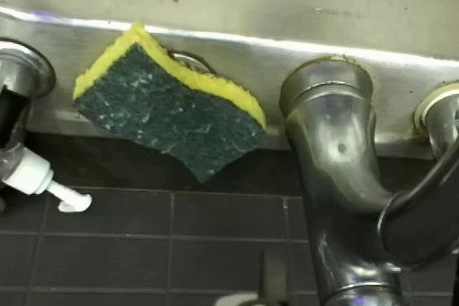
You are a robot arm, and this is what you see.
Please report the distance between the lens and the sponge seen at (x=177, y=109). 32.6 cm
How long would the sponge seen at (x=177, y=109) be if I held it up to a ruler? 10.8 cm
